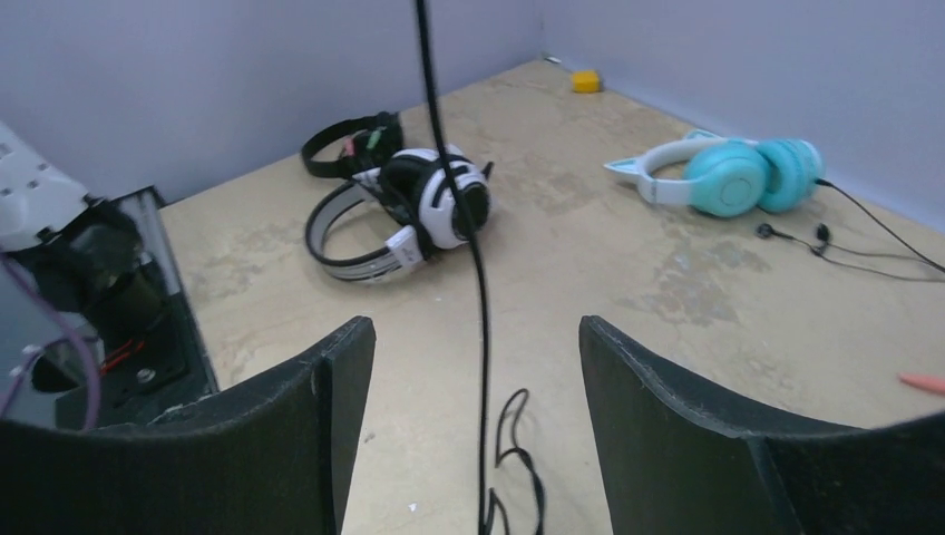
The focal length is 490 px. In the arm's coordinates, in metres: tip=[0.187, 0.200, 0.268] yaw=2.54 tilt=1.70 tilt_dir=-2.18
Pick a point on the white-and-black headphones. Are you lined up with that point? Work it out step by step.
White-and-black headphones: pixel (405, 184)
Spot straight below the gripper: below the image
Gap right in the image ~ -0.106 m
Gap up in the image ~ 0.364 m
Image right, in the arm's axes = (cos(yaw), sin(yaw)) = (cos(2.54), sin(2.54)) = (-0.824, 0.566)
Image up, in the arm's axes = (-sin(yaw), cos(yaw)) = (-0.566, -0.824)
Move = gap right * image right + gap up * image up = -0.106 * (-0.824, 0.566) + 0.364 * (-0.566, -0.824) = (-0.119, -0.360) m
Goal = tip + move = (0.187, 0.200) + (-0.119, -0.360) = (0.068, -0.160) m
Length of the move = sqrt((-0.119)**2 + (-0.360)**2) = 0.379 m
Lined up (within 0.02 m)? 0.379 >= 0.02, so no
